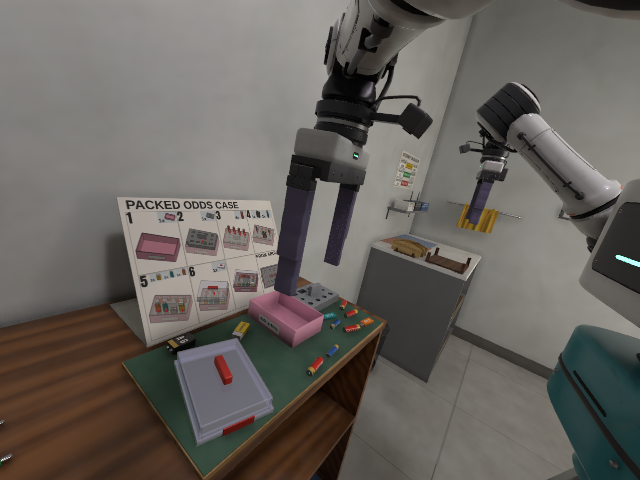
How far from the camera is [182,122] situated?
65.0 cm

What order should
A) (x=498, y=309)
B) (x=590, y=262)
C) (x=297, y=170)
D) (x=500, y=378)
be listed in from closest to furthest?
(x=297, y=170) → (x=590, y=262) → (x=500, y=378) → (x=498, y=309)

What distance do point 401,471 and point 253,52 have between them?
1646mm

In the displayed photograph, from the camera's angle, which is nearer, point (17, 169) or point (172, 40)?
point (17, 169)

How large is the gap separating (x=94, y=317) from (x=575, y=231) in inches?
100.80

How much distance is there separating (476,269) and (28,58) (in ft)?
8.337

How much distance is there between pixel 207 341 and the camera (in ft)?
1.829

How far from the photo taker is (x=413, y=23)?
128 mm

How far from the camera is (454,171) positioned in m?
2.216

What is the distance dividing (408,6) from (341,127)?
0.564 feet

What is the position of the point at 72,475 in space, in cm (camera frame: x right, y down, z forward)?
(-29.1, 27.7, 31.5)

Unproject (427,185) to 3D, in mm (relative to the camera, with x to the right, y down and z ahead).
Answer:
(944, -479, 2350)

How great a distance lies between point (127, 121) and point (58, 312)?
17.04 inches

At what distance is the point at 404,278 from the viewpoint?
1.709 metres

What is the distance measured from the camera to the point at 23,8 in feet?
1.369

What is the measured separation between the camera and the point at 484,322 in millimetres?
2195

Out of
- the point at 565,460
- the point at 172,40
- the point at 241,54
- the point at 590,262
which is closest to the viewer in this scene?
the point at 590,262

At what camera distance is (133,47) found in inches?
21.06

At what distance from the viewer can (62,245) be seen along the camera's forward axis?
0.543 meters

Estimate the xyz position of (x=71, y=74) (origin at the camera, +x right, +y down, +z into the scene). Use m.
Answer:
(-0.445, -0.297, 0.479)

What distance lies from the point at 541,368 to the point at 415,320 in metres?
1.181

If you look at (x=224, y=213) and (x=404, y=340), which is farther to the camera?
(x=404, y=340)
